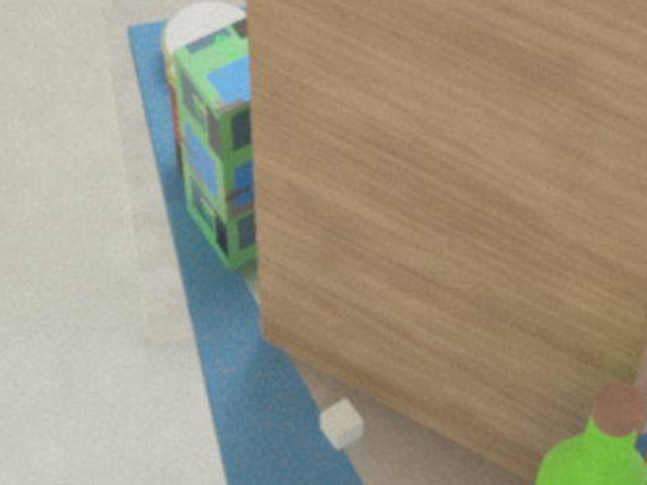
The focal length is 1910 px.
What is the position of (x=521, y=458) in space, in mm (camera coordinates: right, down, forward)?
(148, 163, 1430)

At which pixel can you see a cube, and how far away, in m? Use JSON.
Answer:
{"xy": [340, 424], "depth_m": 1.449}

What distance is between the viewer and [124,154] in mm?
2207

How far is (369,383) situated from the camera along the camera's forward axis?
147.2 centimetres

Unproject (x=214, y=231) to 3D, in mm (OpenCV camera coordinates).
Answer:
(-88, -9, 1535)

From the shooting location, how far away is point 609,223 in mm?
1136

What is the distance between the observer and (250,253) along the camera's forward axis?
154.6 cm

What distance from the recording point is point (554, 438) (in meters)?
1.377

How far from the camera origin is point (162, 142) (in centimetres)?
162.0

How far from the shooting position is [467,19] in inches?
41.84

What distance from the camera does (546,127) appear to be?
3.603 ft
